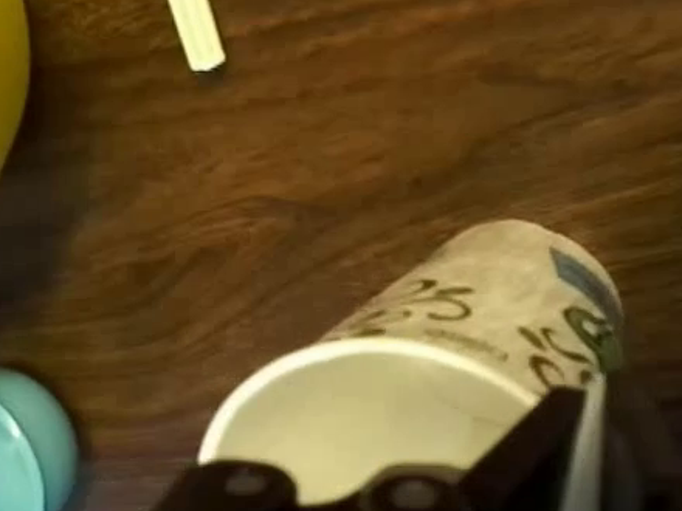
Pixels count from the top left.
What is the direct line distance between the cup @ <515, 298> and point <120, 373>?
approximately 174 mm
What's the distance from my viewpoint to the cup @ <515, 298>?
approximately 245 mm
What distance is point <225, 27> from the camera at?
approximately 321 mm
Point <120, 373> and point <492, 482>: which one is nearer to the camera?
point <492, 482>
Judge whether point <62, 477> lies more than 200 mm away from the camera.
yes
